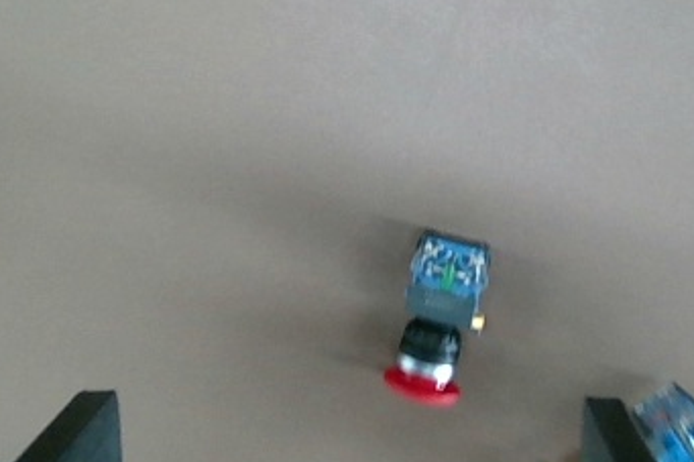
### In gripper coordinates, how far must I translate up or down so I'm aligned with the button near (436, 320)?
Down by 5.1 cm

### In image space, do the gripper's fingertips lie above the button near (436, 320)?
No

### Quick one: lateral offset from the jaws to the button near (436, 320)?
Right by 2.5 cm

